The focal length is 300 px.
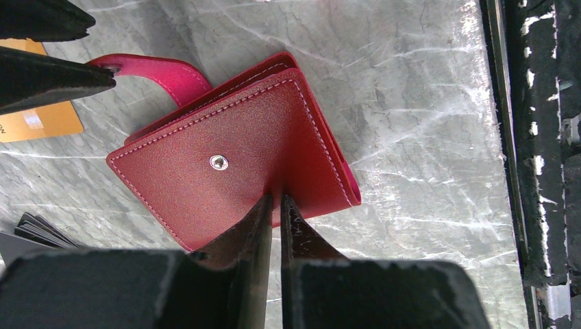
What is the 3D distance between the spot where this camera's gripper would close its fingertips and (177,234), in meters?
0.06

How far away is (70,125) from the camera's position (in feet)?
0.54

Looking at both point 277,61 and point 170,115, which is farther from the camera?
point 170,115

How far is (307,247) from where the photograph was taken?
83 millimetres

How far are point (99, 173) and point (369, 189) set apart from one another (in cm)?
16.0

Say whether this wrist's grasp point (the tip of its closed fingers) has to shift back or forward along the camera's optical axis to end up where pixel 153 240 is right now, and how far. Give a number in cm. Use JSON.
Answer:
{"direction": "forward", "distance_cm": 5.0}

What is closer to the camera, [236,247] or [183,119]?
[236,247]

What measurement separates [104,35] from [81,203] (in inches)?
4.58

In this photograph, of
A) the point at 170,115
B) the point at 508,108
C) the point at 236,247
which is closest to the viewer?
the point at 236,247

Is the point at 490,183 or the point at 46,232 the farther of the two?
the point at 46,232

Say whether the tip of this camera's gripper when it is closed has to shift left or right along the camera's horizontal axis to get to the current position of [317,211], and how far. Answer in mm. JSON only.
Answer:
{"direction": "right", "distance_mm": 20}

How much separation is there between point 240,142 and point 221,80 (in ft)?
0.10

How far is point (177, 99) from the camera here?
5.51 inches

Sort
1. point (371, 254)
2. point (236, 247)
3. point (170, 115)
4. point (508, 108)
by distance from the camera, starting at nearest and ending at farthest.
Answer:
point (236, 247) → point (508, 108) → point (170, 115) → point (371, 254)

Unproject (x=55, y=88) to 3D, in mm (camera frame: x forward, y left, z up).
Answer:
(84, 67, 22)

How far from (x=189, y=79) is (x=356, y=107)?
7.6 cm

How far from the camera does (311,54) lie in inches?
4.89

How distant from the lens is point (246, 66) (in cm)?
13.2

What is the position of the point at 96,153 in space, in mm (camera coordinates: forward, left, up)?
(171, 113, 8)

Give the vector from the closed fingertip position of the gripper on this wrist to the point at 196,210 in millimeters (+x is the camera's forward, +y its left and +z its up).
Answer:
(3, 42, -6)

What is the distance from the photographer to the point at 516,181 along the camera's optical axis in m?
0.14

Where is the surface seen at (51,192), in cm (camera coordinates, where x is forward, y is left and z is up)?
(19.5, 15.9, -1.8)

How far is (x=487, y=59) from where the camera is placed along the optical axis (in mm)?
114

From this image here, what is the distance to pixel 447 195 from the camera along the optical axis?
145mm

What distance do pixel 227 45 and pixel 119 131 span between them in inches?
3.19

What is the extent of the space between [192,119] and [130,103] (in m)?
0.05

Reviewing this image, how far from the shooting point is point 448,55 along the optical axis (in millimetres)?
115
